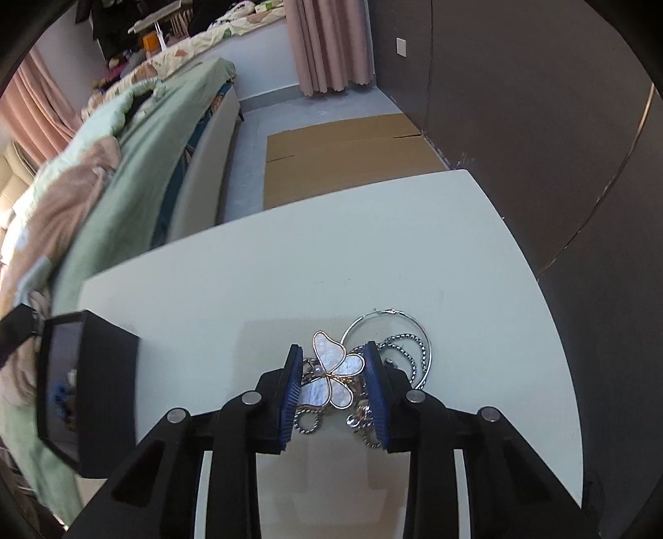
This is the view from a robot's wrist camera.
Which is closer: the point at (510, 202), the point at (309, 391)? the point at (309, 391)
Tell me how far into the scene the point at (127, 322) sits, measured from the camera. 17.2 centimetres
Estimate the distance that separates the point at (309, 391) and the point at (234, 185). 100.0 centimetres
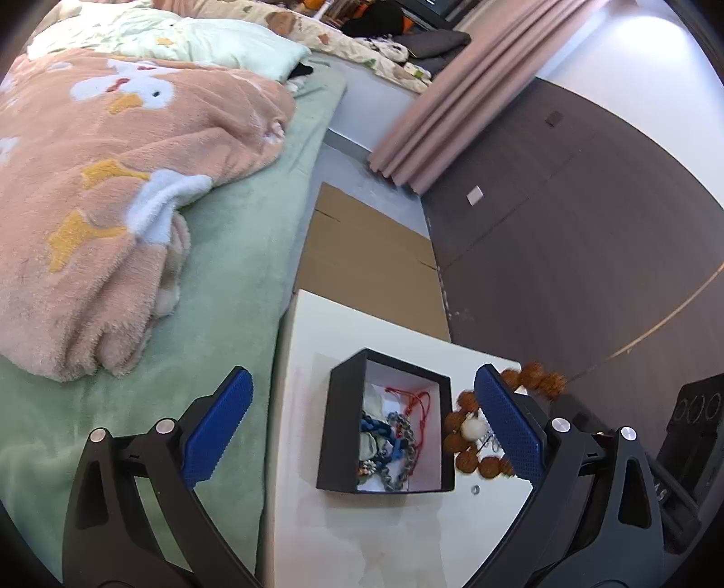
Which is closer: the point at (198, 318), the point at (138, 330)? the point at (138, 330)
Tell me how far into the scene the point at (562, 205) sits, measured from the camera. 83.5 centimetres
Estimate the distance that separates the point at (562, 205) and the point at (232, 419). 117.5 centimetres
